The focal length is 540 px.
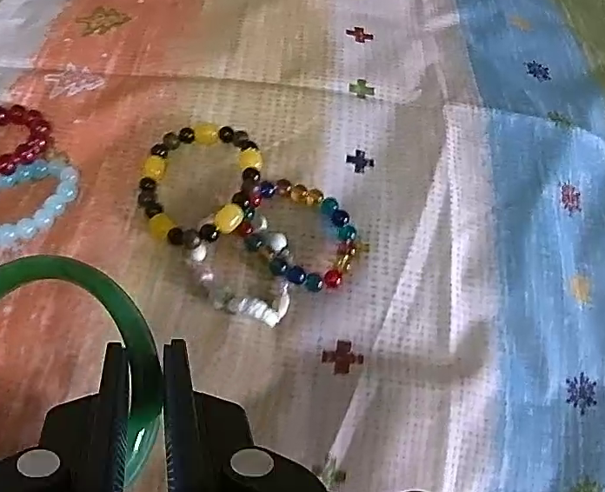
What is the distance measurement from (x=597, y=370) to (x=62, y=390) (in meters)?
0.281

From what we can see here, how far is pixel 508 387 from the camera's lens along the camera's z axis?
251 millimetres

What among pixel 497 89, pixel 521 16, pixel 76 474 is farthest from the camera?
pixel 521 16

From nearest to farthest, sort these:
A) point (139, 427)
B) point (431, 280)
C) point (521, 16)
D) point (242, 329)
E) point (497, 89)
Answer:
1. point (139, 427)
2. point (242, 329)
3. point (431, 280)
4. point (497, 89)
5. point (521, 16)

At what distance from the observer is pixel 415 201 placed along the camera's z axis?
0.296 meters

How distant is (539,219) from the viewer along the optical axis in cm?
30.0

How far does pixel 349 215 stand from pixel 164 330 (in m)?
0.115

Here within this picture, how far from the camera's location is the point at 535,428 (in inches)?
9.53

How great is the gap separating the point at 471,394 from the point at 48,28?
37.8cm

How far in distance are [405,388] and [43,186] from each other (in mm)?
225

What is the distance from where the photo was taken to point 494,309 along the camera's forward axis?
27.1cm

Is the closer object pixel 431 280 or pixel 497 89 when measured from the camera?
pixel 431 280

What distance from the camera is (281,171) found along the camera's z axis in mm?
299

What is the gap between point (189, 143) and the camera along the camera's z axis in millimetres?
305

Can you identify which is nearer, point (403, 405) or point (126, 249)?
point (403, 405)

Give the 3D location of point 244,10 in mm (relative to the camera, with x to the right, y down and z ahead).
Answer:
(-36, -174, 370)

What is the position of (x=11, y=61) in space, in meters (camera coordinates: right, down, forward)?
(-0.205, -0.137, 0.330)

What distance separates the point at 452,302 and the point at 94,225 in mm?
195

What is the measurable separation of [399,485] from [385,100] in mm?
226

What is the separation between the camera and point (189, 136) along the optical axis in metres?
0.302

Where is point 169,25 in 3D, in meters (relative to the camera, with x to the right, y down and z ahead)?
(-0.091, -0.161, 0.358)

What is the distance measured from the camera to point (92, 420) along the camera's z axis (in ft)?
0.288
